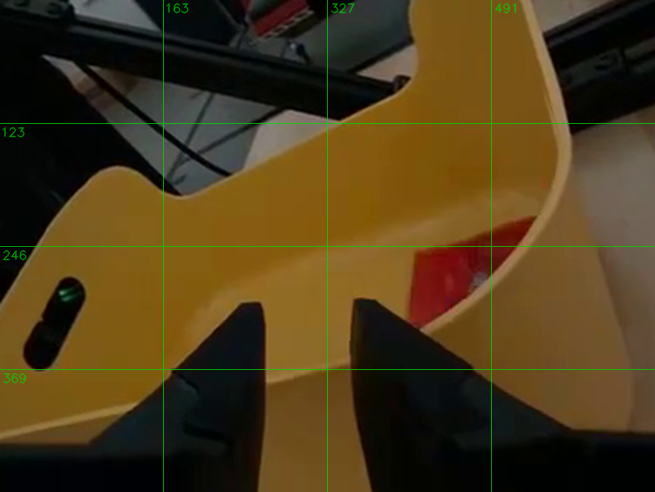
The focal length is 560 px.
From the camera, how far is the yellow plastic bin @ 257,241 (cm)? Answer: 34.4 cm
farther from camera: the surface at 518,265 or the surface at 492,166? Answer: the surface at 492,166
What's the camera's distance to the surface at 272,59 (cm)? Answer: 30.1 cm
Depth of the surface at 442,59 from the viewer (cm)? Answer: 24.9 cm
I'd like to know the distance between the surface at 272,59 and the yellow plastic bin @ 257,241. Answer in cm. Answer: 11.0 cm
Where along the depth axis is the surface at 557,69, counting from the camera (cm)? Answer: 31.0 cm
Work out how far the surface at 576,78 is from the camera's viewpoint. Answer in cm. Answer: 29.4 cm
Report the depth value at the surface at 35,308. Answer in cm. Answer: 28.7 cm
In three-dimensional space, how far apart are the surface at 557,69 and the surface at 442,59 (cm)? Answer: 9.4 cm
